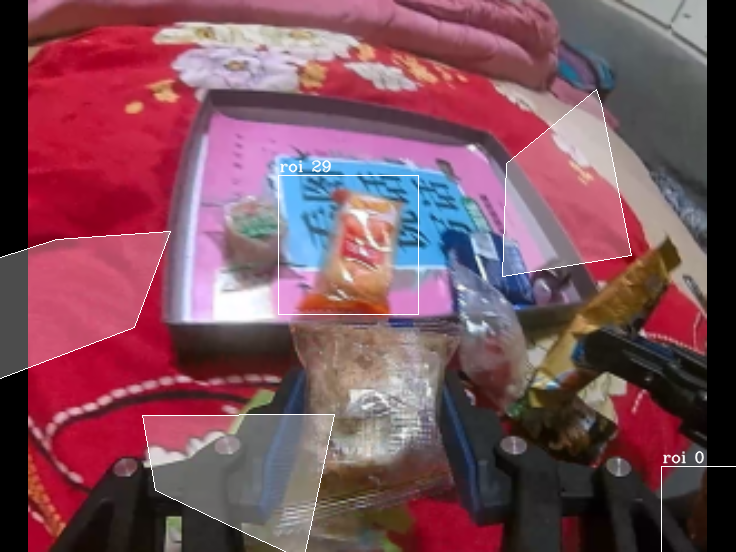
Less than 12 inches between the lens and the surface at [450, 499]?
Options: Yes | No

Yes

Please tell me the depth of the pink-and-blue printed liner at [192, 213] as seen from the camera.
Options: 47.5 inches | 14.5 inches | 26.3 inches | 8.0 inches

8.0 inches

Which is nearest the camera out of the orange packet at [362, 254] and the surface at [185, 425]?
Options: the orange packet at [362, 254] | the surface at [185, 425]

the surface at [185, 425]

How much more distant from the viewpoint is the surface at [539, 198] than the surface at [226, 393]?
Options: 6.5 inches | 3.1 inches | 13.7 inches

6.5 inches

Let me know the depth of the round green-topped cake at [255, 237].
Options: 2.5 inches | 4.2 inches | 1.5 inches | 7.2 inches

7.2 inches

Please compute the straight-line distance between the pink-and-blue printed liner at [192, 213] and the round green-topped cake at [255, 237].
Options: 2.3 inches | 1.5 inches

2.3 inches

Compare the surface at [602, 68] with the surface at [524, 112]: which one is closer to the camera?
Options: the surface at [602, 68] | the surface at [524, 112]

the surface at [524, 112]

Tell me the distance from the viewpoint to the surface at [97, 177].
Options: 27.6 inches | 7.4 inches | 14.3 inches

7.4 inches

